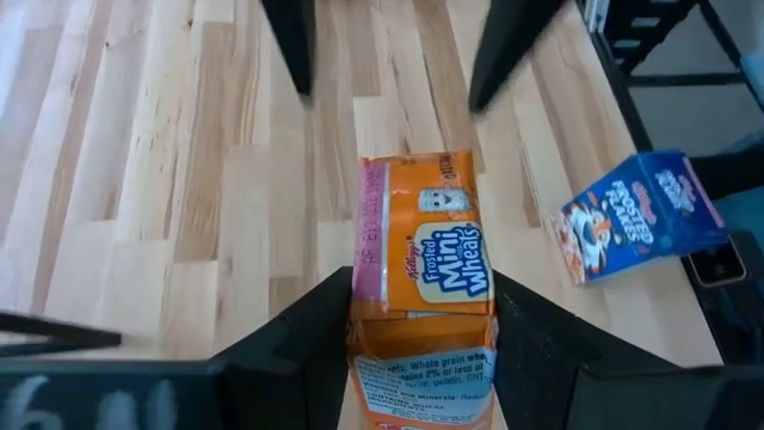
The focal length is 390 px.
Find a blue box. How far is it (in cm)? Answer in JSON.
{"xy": [642, 216], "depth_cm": 28.1}
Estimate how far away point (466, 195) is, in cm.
10.6
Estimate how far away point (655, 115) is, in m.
1.640
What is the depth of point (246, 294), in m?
0.334
